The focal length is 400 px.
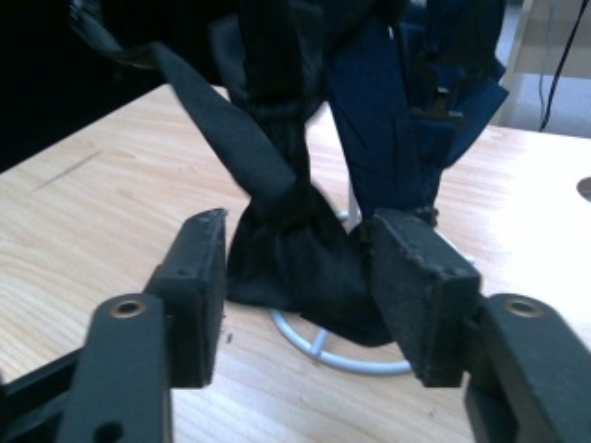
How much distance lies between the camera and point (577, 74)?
3.964 feet

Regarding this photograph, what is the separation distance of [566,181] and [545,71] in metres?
1.124

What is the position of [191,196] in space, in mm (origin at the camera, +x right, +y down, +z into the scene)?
(-95, -23, 360)

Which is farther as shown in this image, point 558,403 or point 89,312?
point 89,312

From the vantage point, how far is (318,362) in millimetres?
226

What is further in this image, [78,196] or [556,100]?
[556,100]

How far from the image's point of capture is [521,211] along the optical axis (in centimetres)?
31.1

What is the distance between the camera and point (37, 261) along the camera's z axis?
1.009ft

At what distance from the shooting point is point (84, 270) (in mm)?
295

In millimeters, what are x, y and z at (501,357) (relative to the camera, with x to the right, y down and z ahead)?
(32, 21, 64)

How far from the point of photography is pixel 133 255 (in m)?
0.305

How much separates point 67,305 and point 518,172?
1.213 feet

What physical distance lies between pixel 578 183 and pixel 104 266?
1.248 ft

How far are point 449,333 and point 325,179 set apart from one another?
0.292 m

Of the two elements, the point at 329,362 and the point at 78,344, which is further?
the point at 78,344

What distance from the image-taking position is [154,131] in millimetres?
469

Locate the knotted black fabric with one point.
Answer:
[285,250]

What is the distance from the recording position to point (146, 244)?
12.35 inches
